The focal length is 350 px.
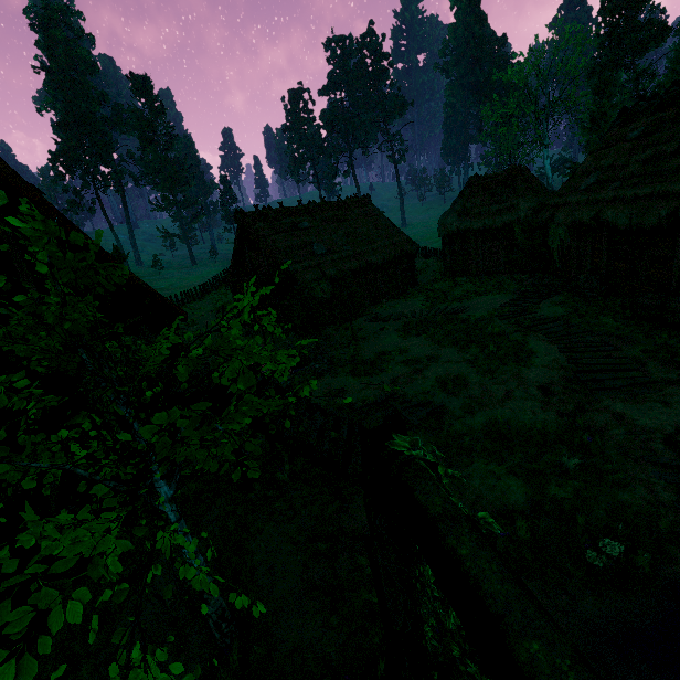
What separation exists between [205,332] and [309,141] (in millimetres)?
75181

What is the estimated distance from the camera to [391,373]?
1228 centimetres

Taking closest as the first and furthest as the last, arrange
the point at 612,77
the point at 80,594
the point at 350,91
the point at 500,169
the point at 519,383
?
1. the point at 80,594
2. the point at 519,383
3. the point at 612,77
4. the point at 350,91
5. the point at 500,169

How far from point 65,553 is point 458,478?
7.59 ft

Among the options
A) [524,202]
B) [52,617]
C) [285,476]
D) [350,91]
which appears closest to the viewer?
[52,617]

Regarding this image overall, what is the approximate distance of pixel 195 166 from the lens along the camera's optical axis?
74385 millimetres

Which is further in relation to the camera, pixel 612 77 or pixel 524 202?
pixel 612 77

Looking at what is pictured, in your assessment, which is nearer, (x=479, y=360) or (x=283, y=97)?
(x=479, y=360)

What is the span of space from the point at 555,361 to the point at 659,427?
153 inches

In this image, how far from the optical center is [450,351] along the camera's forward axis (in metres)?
12.9

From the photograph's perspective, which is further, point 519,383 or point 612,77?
point 612,77

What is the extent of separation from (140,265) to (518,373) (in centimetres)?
7785

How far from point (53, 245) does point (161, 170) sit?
7837cm

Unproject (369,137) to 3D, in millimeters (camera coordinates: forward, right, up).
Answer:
(69230, 5748, 39588)

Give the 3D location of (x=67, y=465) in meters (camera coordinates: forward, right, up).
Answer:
(3.40, -2.63, -1.21)

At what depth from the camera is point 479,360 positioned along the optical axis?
1152cm

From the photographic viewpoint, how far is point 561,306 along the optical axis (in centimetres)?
1514

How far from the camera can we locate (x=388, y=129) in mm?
71136

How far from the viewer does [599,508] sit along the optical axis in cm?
530

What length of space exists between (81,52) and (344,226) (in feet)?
208

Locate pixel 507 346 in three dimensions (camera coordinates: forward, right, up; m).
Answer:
(12.28, 5.80, -0.21)

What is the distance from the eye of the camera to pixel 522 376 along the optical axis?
1008cm

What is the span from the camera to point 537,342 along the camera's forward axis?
478 inches
